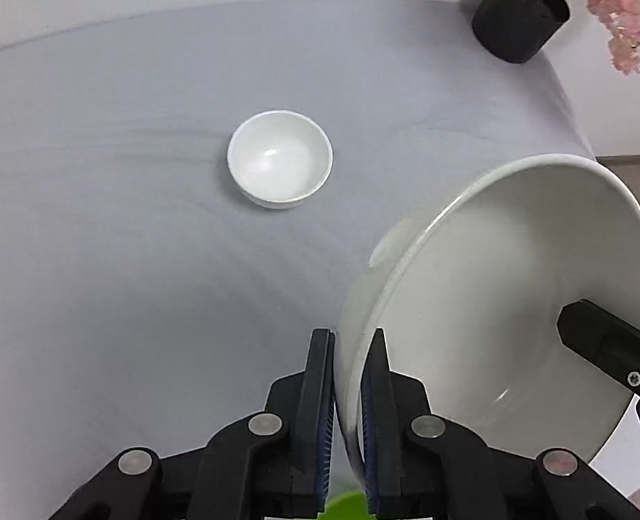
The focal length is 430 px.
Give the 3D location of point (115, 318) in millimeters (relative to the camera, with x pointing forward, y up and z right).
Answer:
(348, -53, -181)

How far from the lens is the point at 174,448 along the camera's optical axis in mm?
328

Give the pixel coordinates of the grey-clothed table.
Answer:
[73,234]

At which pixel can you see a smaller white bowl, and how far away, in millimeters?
(280,159), 411 millimeters

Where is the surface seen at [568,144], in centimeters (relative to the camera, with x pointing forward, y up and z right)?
(49.9, 15.3, 33.4)

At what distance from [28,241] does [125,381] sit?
164 millimetres

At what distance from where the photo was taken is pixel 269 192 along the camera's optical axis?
1.316ft

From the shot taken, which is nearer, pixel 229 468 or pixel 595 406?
pixel 229 468

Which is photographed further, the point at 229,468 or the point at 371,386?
the point at 371,386

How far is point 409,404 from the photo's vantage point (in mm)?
83

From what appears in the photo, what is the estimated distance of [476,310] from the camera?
143 millimetres

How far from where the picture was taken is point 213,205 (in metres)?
0.391

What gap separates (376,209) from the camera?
41.9cm

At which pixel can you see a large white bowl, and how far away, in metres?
[518,282], 0.139 metres

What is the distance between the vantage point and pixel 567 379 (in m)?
0.139

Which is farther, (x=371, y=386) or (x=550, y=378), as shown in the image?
(x=550, y=378)

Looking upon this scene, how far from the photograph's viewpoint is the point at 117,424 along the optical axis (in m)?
0.324

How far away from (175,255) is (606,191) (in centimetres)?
34.2

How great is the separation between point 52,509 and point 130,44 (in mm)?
492

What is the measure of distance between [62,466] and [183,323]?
18.1cm
